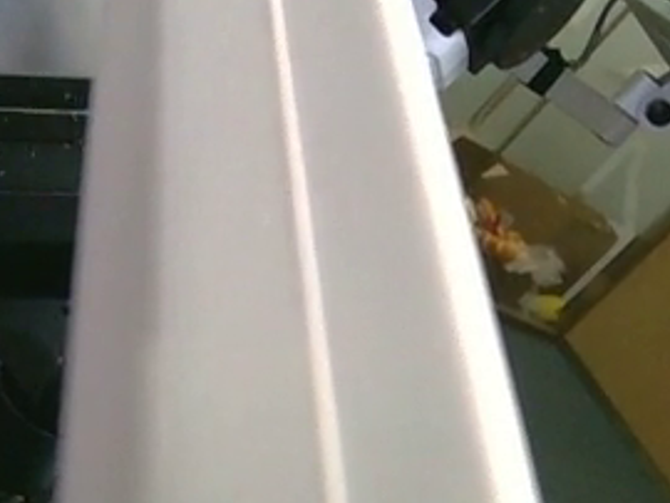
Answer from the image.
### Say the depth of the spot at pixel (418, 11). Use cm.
43.7 centimeters

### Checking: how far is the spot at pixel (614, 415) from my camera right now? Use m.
3.808 meters

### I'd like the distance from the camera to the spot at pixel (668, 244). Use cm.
385.8 centimeters

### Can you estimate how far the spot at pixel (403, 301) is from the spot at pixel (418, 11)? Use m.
0.392 meters

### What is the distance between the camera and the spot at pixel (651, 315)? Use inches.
150.4 inches

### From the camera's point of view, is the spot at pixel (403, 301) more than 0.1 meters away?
No

